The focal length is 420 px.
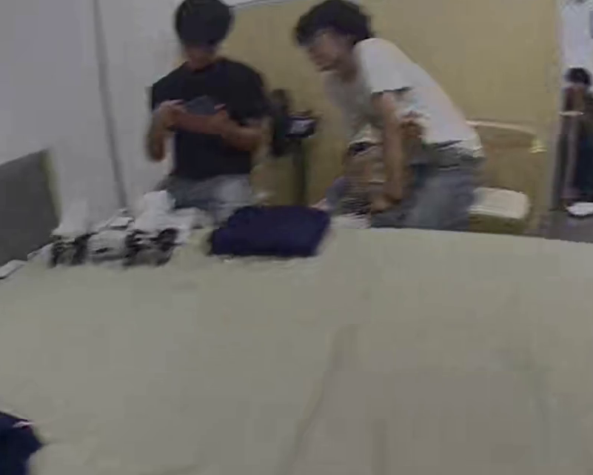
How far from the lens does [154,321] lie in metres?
0.812

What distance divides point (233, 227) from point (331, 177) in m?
1.135

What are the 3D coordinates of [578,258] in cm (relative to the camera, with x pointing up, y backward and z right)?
(-2.4, -86.4, 67.4)

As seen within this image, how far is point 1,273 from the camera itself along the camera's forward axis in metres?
1.334

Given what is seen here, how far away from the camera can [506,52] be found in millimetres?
1667

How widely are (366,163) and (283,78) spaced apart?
659mm

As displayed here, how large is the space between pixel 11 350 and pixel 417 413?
2.809 ft

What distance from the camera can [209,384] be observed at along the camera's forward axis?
58.7 cm

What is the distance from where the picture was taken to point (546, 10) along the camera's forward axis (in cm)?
151.3

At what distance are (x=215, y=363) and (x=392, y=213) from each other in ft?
3.000

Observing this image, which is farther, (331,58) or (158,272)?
(331,58)

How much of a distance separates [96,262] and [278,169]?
45.21 inches

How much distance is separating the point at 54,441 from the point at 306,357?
40.5 centimetres

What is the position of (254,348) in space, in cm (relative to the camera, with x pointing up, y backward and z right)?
(-17.6, -66.5, -7.1)

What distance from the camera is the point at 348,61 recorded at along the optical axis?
56.21 inches

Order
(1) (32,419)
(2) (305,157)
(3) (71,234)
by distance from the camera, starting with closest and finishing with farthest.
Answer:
(1) (32,419), (3) (71,234), (2) (305,157)

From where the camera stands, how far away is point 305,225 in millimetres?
1091

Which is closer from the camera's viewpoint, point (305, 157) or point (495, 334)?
point (495, 334)

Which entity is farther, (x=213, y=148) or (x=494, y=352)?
(x=213, y=148)

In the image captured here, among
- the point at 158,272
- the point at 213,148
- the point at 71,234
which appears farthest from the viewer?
the point at 213,148

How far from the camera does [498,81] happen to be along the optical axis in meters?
1.727

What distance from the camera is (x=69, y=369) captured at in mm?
689

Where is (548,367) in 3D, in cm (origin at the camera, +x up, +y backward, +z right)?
(-17.6, -50.4, 35.8)
